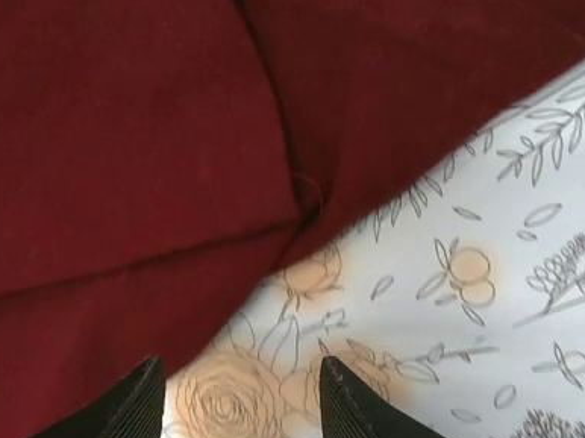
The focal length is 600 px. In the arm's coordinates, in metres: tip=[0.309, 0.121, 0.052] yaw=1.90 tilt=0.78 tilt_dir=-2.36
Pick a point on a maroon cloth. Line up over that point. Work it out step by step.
Maroon cloth: at (49, 143)
Going straight down, the gripper lands at: (292, 335)
Gap right in the picture: about -0.085 m
Gap up in the picture: about 0.060 m
Picture right, in the arm's axes = (cos(yaw), sin(yaw)) = (cos(1.90), sin(1.90)) = (-0.323, 0.946)
Picture up, in the arm's axes = (-sin(yaw), cos(yaw)) = (-0.946, -0.323)
Move = gap right * picture right + gap up * picture up = -0.085 * (-0.323, 0.946) + 0.060 * (-0.946, -0.323) = (-0.029, -0.100) m
Goal = tip + move = (0.309, 0.121) + (-0.029, -0.100) = (0.280, 0.021) m
Length of the move = sqrt((-0.029)^2 + (-0.100)^2) = 0.104 m
Lined up to begin with (within 0.02 m)? 0.104 >= 0.02, so no
